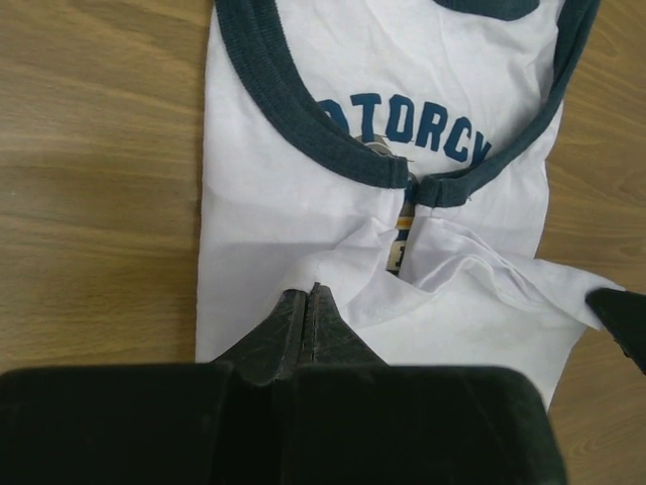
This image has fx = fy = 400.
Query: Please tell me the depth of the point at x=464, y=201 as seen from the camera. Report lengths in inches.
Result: 9.6 in.
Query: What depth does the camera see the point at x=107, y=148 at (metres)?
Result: 0.162 m.
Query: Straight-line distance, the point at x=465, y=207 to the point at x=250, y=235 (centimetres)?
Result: 14.3 cm.
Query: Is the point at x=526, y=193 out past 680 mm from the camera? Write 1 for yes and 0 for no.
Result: 0
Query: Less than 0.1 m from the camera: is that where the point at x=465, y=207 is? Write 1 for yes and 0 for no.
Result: 0
